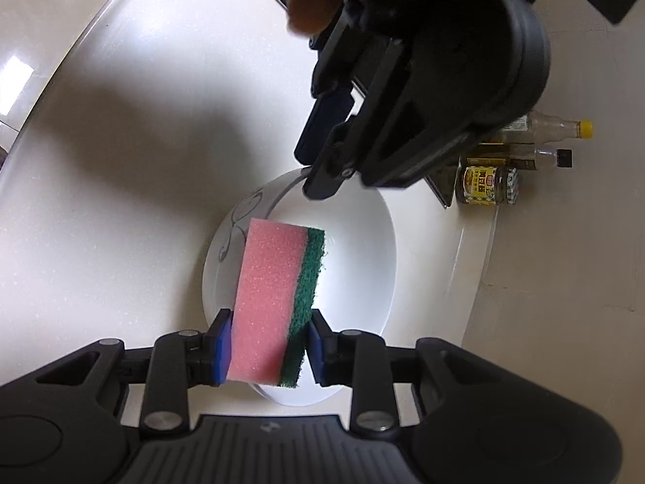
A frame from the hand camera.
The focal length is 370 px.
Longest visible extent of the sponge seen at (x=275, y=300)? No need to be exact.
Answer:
Around 6 cm, longest side.
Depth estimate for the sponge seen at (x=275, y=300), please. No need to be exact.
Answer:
About 13 cm from the camera.
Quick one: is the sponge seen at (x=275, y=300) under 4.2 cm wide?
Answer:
Yes.
